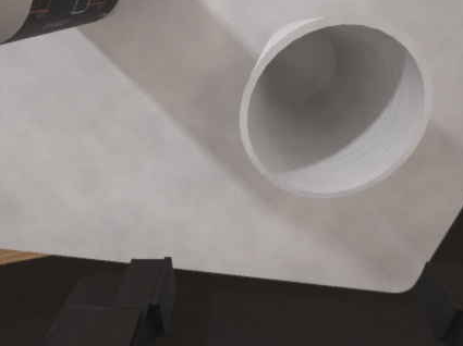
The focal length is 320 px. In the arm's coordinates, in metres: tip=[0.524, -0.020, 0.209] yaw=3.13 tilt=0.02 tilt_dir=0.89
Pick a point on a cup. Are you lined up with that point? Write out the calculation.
Cup: pixel (334, 104)
Where the gripper would land: (273, 123)
Offset right in the picture ≈ 0.036 m
Offset up in the picture ≈ 0.026 m
Picture right, in the arm's axes = (cos(yaw), sin(yaw)) = (cos(3.13), sin(3.13)) = (-1.000, 0.012)
Picture up, in the arm's axes = (-sin(yaw), cos(yaw)) = (-0.012, -1.000)
Move = offset right × picture right + offset up × picture up = 0.036 × (-1.000, 0.012) + 0.026 × (-0.012, -1.000) = (-0.036, -0.026) m
New position = tip + move = (0.524, -0.020) + (-0.036, -0.026) = (0.488, -0.046) m
Distance to move = √((-0.036)² + (-0.026)²) = 0.044 m
Lined up (within 0.02 m)? 0.044 ≥ 0.02, so no
